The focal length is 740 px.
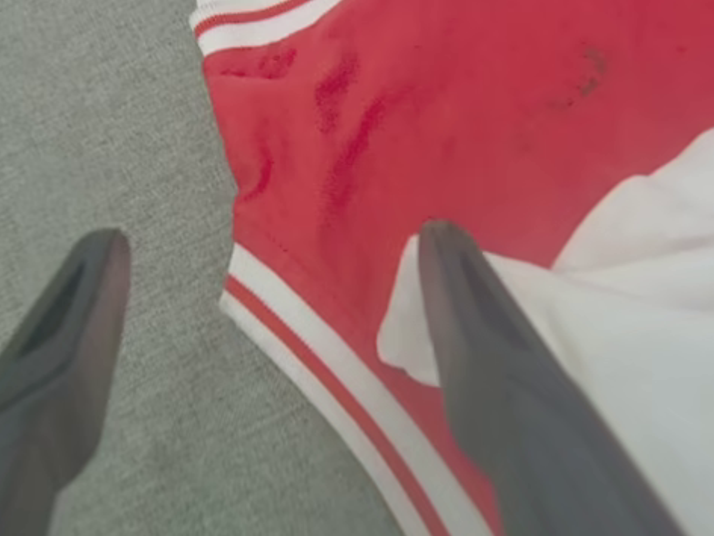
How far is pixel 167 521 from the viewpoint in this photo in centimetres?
17.0

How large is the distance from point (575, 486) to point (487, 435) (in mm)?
14

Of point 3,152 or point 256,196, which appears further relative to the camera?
point 3,152

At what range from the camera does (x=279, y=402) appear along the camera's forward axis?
0.579 ft

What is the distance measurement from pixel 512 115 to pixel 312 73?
5.5 cm

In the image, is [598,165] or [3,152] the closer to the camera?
[598,165]

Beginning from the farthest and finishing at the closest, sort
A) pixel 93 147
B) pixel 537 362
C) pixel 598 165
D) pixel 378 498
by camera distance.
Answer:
pixel 93 147 → pixel 598 165 → pixel 378 498 → pixel 537 362

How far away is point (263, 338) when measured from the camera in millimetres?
181

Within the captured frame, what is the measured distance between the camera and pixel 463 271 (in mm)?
95

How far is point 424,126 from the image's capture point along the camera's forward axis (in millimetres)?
195

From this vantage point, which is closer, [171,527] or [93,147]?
[171,527]

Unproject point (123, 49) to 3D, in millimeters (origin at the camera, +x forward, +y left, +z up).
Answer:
(224, 74, 69)

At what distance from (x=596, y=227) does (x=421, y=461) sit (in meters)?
0.067

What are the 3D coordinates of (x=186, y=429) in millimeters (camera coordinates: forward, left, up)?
(176, 40, -38)

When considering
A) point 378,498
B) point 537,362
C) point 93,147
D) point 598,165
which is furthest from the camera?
point 93,147

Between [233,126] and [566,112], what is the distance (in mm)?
89

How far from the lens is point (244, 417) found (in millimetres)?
176

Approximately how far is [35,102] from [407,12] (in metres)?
0.118

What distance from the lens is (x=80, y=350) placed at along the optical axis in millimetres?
84

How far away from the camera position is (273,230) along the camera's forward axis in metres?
0.189

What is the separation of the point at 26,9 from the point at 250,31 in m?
0.090

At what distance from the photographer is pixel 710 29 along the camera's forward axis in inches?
7.83

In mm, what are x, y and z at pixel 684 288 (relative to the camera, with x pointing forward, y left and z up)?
(165, -71, -4)
